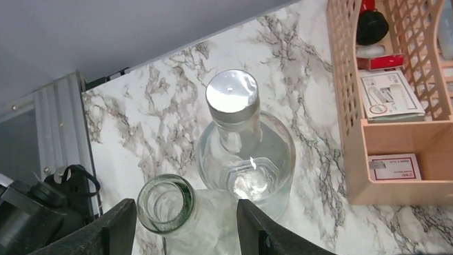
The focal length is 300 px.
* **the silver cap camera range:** 7.3 inches
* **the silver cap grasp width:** 1.2 inches
